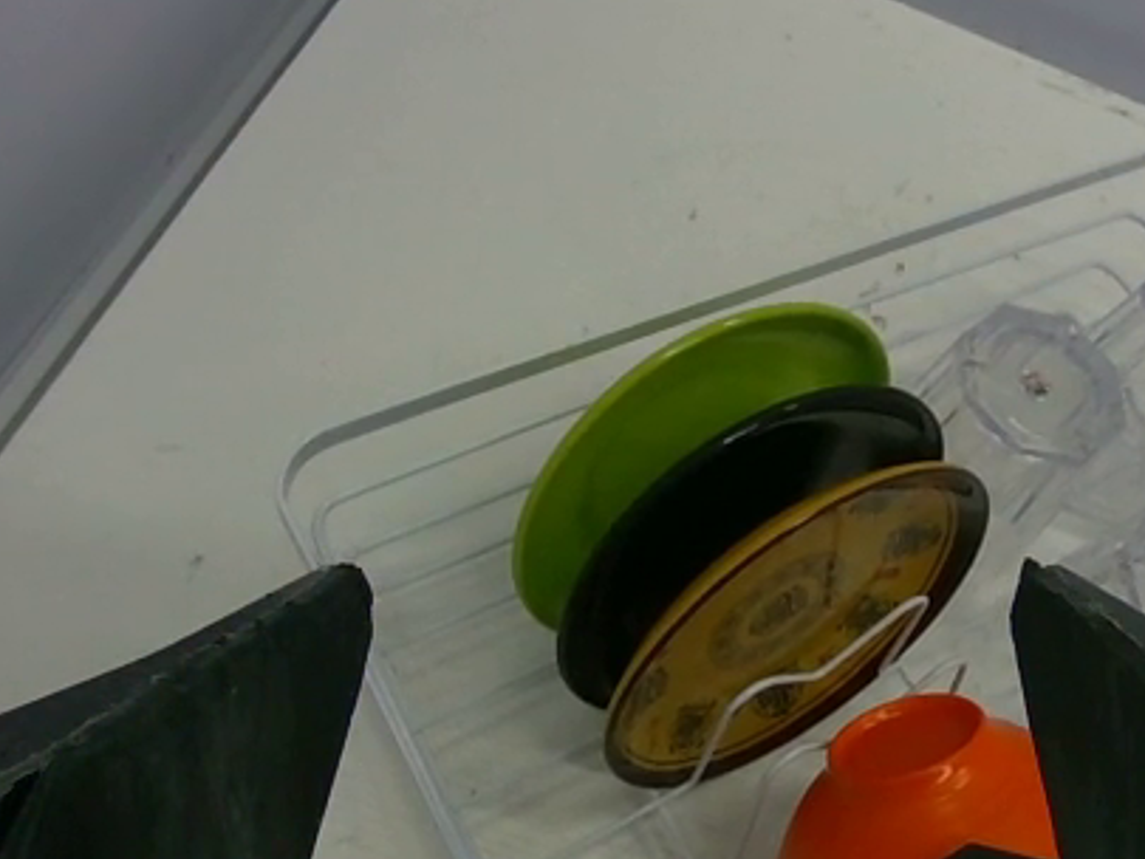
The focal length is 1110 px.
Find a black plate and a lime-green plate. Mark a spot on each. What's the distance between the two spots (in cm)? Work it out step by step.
Black plate: at (801, 447), depth ≈ 31.7 cm
Lime-green plate: at (759, 357), depth ≈ 33.4 cm
Difference across the image ≈ 3.0 cm
Depth difference = 33.4 − 31.7 = 1.7 cm
Total distance = √(difference across the image² + depth difference²) = √(3.0² + 1.7²) = 3.4 cm
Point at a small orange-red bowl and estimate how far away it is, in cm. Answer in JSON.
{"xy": [928, 778], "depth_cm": 30.7}
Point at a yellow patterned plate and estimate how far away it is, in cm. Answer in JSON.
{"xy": [815, 580], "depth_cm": 34.7}
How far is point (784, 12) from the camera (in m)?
0.63
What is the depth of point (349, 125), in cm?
50.8
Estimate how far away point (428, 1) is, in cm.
55.9
